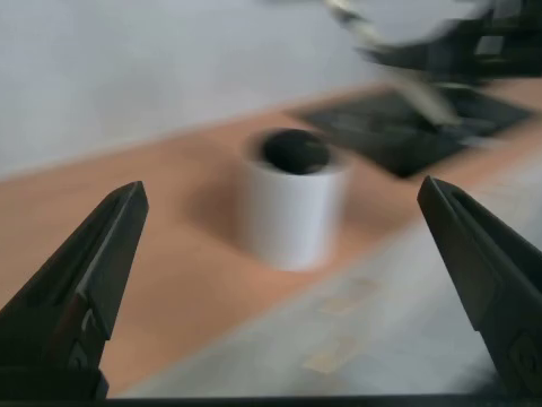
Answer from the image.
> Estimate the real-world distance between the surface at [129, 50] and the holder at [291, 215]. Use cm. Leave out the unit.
55.7
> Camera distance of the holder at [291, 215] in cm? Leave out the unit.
53.7
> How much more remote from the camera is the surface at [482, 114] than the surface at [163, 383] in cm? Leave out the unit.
74.2
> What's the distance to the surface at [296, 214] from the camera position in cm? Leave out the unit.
53.7
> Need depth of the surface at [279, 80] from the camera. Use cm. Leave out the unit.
114.0
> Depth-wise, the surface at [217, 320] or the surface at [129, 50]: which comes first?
surface at [217, 320]
